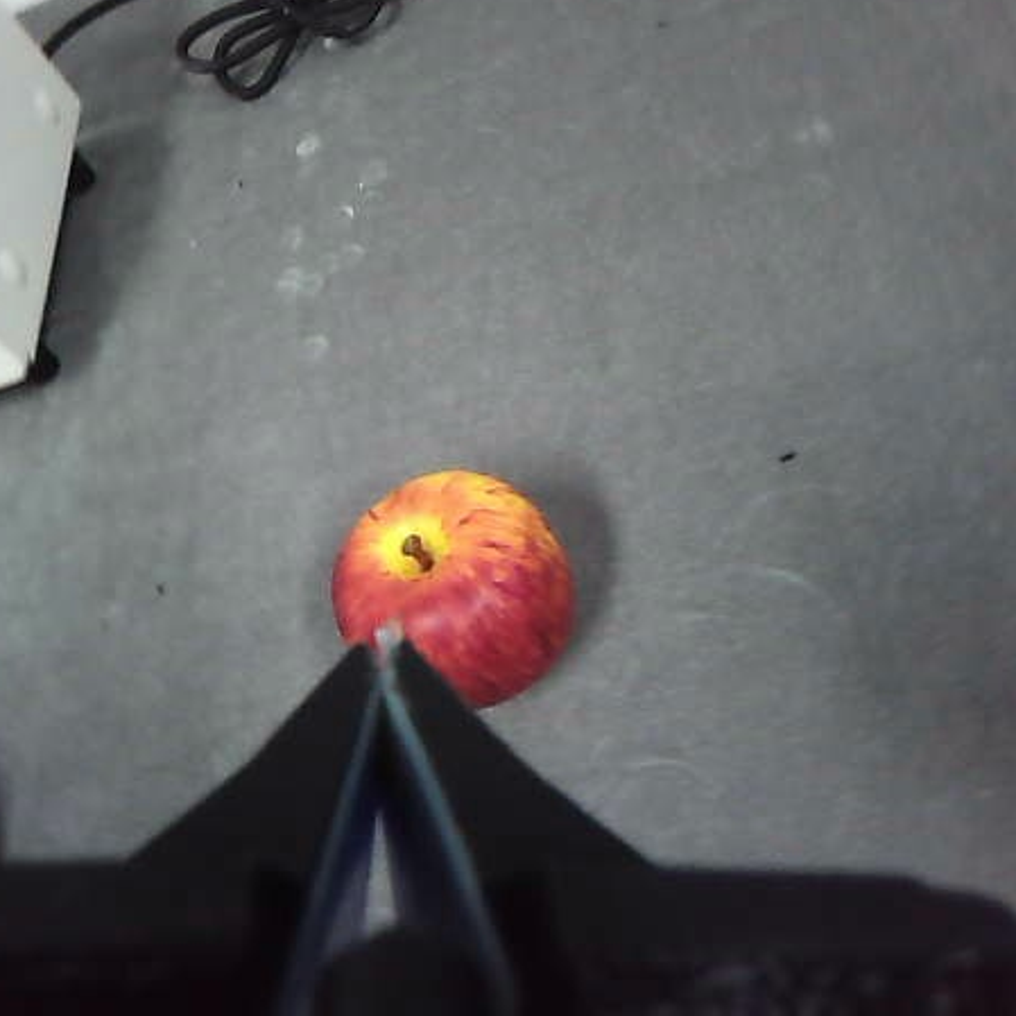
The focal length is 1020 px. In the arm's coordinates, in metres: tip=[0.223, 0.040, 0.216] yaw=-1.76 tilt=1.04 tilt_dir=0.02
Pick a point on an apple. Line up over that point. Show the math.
Apple: pixel (455, 578)
Spot straight below the gripper: (618, 968)
Offset right in the image ~ -0.025 m
Offset up in the image ~ 0.094 m
Image right, in the arm's axes = (cos(yaw), sin(yaw)) = (cos(-1.76), sin(-1.76)) = (-0.188, -0.982)
Image up, in the arm's axes = (-sin(yaw), cos(yaw)) = (0.982, -0.188)
Move = offset right * image right + offset up * image up = -0.025 * (-0.188, -0.982) + 0.094 * (0.982, -0.188) = (0.097, 0.007) m
Target = tip + move = (0.223, 0.040) + (0.097, 0.007) = (0.320, 0.047) m
Distance to move = sqrt(0.097**2 + 0.007**2) = 0.097 m
Lined up already (within 0.02 m)? 0.097 >= 0.02, so no
